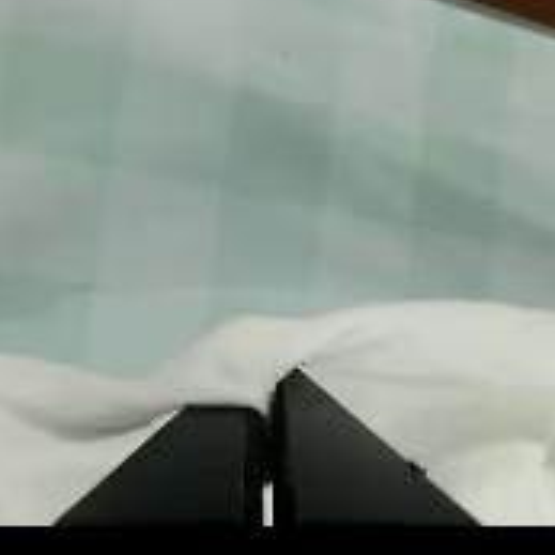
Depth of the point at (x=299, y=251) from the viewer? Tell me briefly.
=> Approximately 28.0 centimeters.
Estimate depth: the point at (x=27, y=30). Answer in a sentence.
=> Its depth is about 24.9 centimeters.
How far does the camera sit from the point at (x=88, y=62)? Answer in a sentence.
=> It's roughly 25.5 centimeters from the lens.
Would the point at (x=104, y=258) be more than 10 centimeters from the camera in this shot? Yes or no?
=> yes
